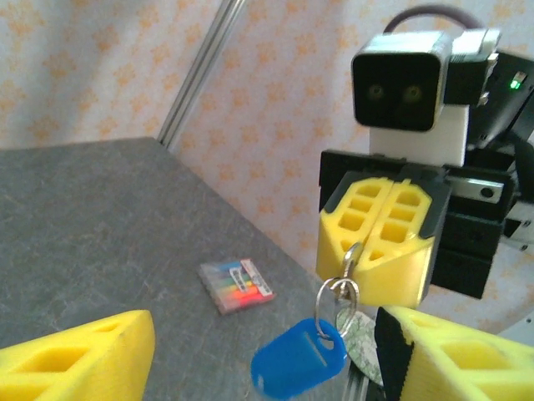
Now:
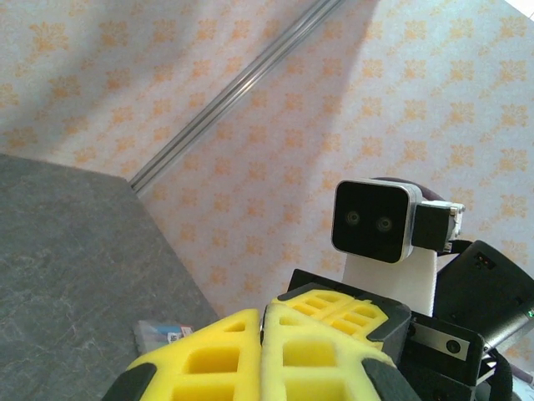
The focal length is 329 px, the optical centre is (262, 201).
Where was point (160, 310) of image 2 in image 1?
[218, 250]
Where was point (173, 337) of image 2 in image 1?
[235, 273]
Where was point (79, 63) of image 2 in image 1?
[62, 36]
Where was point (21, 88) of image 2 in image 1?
[21, 81]
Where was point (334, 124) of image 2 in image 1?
[346, 14]
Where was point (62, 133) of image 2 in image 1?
[77, 111]
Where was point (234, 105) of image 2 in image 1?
[233, 27]
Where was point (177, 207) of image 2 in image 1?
[208, 151]
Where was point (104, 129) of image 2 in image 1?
[114, 95]
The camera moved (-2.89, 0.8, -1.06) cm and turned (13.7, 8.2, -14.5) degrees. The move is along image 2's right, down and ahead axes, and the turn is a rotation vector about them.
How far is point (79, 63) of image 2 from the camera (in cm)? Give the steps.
Match in image 1: (62, 36)
Lens distortion: small
Without the rotation = (62, 36) rotated by (-13.7, -8.2, 14.5) degrees = (57, 67)
Parallax in x = 57 - 79 = -22 px
Pixels from centre = 57 - 262 = -205 px
Depth = (focal length * move right - pixels from centre * move ahead) / parallax = (329 * (-2.89) - (-205) * (-1.06)) / (-22) = (-950.81 - 217.3) / (-22) = -1168.11 / (-22) = 53.1 cm
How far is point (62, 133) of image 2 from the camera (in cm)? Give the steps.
Match in image 1: (77, 111)
Lens distortion: small
Without the rotation = (77, 111) rotated by (-13.7, -8.2, 14.5) degrees = (43, 136)
Parallax in x = 43 - 62 = -19 px
Pixels from centre = 43 - 262 = -219 px
Depth = (focal length * move right - pixels from centre * move ahead) / parallax = (329 * (-2.89) - (-219) * (-1.06)) / (-19) = (-950.81 - 232.14) / (-19) = -1182.95 / (-19) = 62.3 cm
